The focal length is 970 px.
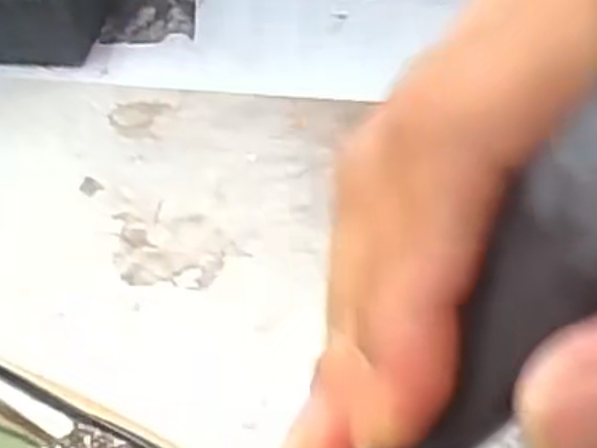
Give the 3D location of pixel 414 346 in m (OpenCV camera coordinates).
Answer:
(0.017, 0.018, 0.146)

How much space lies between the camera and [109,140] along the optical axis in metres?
0.35

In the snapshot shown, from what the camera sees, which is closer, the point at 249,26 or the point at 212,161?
the point at 212,161

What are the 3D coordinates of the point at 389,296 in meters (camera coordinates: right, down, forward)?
(0.014, 0.011, 0.146)

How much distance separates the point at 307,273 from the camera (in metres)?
0.31

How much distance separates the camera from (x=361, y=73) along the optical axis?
1.271ft

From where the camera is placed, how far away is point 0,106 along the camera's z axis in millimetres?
367

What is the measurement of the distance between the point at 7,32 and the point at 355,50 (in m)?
0.14

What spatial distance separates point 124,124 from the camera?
0.36m

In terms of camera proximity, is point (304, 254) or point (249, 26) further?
point (249, 26)

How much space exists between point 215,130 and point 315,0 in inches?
3.63

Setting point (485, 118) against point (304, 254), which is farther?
point (304, 254)

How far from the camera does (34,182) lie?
13.37 inches

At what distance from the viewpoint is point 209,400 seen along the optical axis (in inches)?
10.92

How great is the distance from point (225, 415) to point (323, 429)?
11.3 centimetres

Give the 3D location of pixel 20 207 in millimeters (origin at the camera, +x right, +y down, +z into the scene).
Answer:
(-96, -6, 333)

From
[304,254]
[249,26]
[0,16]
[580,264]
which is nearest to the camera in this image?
[580,264]

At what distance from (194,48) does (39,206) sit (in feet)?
0.33

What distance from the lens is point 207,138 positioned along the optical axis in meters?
0.35

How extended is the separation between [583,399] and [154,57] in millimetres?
286

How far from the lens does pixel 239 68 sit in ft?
1.27

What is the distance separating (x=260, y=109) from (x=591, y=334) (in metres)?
0.24

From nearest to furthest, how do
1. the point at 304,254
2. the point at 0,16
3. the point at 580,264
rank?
the point at 580,264 → the point at 304,254 → the point at 0,16
